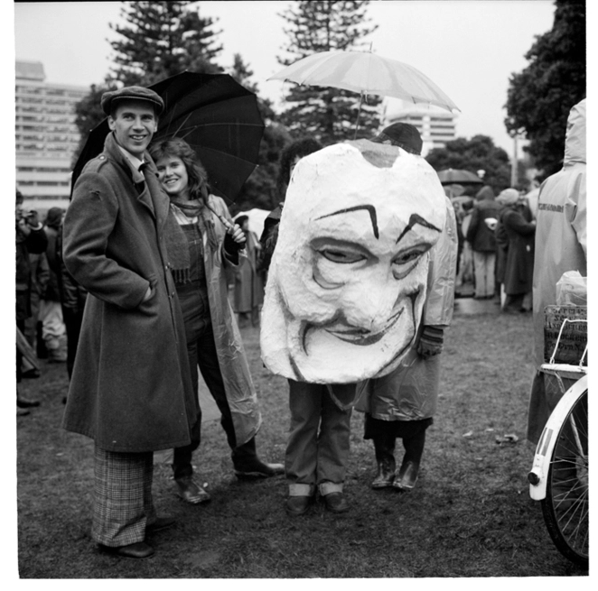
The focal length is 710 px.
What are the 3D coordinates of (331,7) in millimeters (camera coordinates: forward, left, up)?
(18531, -839, 7538)

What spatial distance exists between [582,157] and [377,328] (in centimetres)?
130

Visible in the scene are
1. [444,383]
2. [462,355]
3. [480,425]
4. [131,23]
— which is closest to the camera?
[480,425]

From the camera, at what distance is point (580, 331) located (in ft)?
9.64

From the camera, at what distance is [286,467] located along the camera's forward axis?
3.57 m

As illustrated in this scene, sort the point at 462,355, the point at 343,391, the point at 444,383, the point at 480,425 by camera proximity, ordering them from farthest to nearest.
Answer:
the point at 462,355 → the point at 444,383 → the point at 480,425 → the point at 343,391

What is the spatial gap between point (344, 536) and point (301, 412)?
23.9 inches

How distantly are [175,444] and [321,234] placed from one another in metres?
1.12

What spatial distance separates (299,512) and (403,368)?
88 cm

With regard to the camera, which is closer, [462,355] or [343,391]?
[343,391]

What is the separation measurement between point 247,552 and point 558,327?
1701 millimetres

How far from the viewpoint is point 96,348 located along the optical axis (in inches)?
123

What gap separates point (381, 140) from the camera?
3.26m

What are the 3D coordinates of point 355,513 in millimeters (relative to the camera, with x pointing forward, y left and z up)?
(3547, -283, -1094)

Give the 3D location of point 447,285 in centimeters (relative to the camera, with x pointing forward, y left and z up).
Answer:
(351, -74, 5)

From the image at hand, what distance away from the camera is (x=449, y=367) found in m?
6.82

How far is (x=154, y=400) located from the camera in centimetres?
304

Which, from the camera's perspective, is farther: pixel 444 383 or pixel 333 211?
pixel 444 383

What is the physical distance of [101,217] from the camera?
115 inches

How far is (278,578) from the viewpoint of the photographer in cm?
301

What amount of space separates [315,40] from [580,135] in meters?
16.2

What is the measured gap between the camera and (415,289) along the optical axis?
312 cm

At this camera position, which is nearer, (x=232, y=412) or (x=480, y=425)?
(x=232, y=412)
